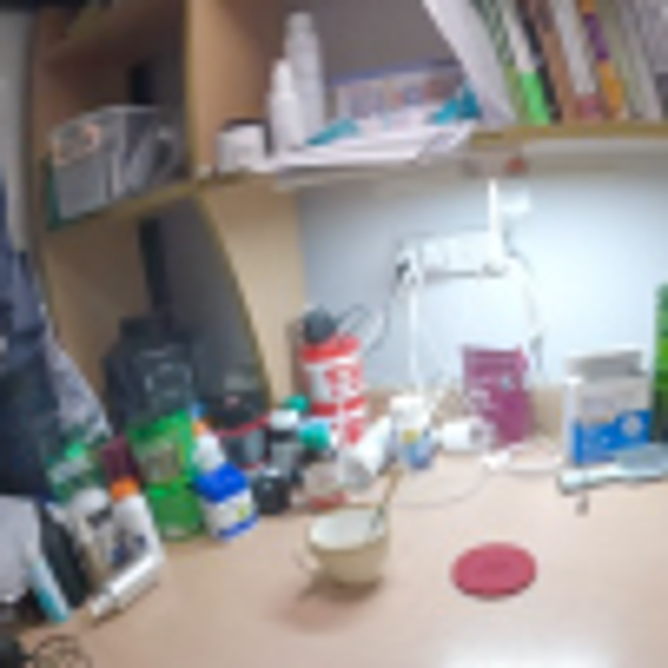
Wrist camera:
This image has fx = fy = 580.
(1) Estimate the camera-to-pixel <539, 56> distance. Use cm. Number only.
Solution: 62.1
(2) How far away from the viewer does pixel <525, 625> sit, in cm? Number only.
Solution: 47.5
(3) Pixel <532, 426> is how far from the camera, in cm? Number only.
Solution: 87.4
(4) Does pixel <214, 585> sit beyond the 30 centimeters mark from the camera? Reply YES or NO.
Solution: YES
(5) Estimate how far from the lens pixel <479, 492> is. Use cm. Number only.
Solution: 75.9
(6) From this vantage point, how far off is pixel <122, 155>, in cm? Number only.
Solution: 83.5
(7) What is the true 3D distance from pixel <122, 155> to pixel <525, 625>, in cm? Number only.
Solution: 84.8
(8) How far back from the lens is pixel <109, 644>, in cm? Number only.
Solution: 56.6
